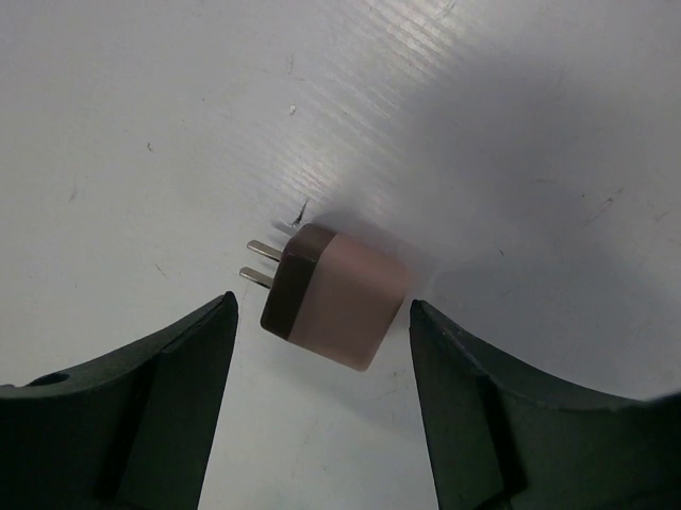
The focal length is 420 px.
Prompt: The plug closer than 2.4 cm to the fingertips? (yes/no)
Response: yes

